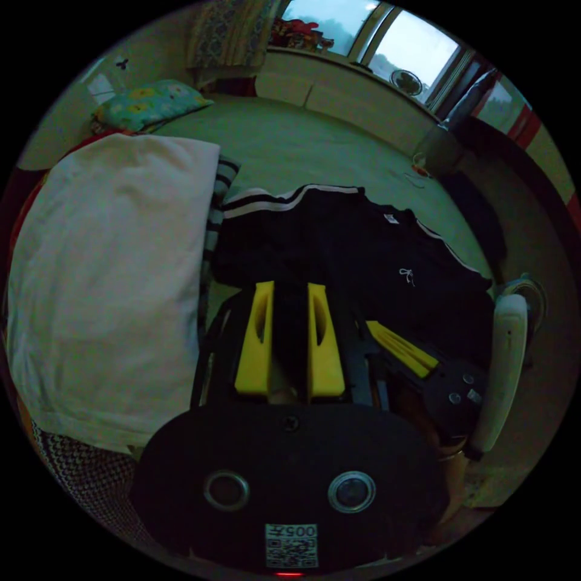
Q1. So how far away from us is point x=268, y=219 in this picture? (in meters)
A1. The camera is 0.262 m from point x=268, y=219.

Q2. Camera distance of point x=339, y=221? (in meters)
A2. Depth: 0.321 m.

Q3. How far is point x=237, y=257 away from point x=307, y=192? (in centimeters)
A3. Around 19.2 cm.

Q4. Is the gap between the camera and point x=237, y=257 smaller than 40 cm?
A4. yes

